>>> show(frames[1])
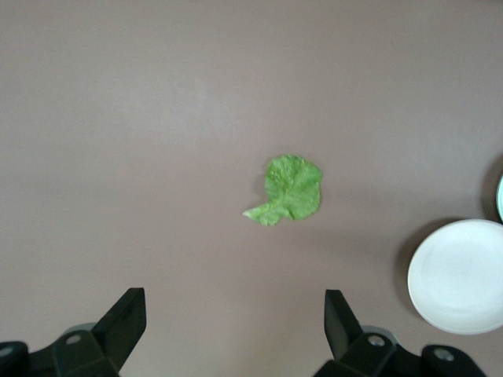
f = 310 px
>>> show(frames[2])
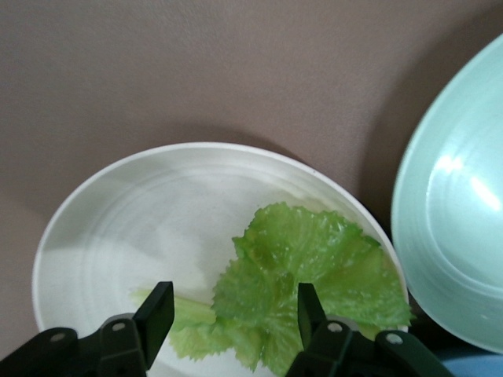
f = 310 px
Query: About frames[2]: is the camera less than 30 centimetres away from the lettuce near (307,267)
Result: Yes.
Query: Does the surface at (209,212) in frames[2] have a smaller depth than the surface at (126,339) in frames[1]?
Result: No.
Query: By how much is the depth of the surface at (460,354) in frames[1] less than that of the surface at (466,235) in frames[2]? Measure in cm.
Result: 8.0
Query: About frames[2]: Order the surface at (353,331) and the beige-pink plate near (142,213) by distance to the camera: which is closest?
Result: surface at (353,331)
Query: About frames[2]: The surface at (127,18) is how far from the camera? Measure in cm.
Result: 16.1
